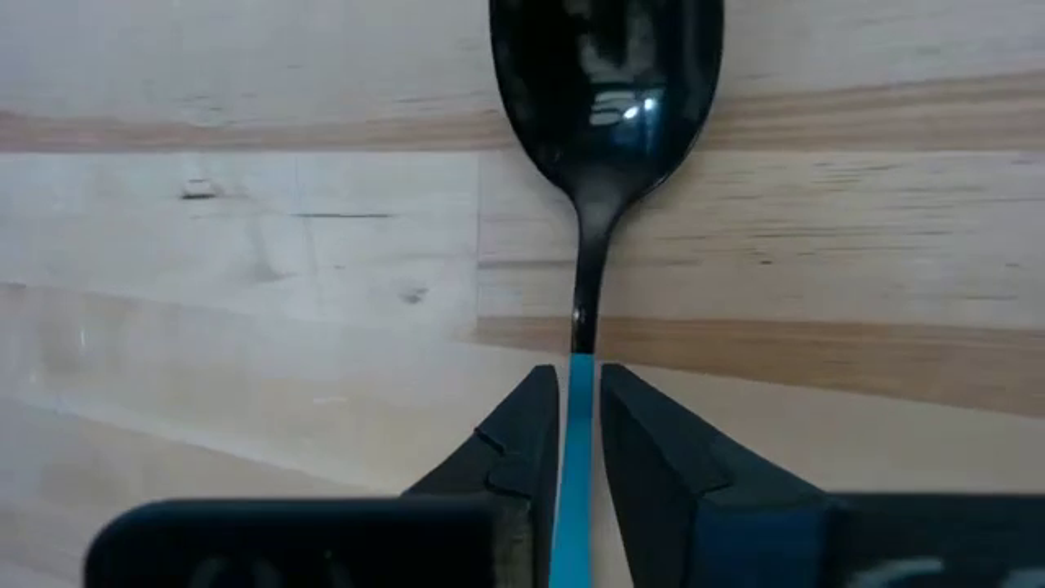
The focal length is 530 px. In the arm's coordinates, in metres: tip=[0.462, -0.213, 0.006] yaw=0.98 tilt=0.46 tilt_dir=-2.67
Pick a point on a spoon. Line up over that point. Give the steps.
Spoon: at (603, 155)
Going straight down, the gripper lands at: (589, 377)
Gap right in the image ≈ 0.004 m
Gap up in the image ≈ 0.046 m
Image right, in the arm's axes = (cos(yaw), sin(yaw)) = (cos(0.98), sin(0.98)) = (0.557, 0.830)
Image up, in the arm's axes = (-sin(yaw), cos(yaw)) = (-0.830, 0.557)
Move = gap right * image right + gap up * image up = 0.004 * (0.557, 0.830) + 0.046 * (-0.830, 0.557) = (-0.036, 0.029) m
Target = tip + move = (0.462, -0.213) + (-0.036, 0.029) = (0.426, -0.184) m
Distance to move = sqrt((-0.036)^2 + 0.029^2) = 0.046 m
Lined up to begin with (within 0.02 m)? 0.046 >= 0.02, so no
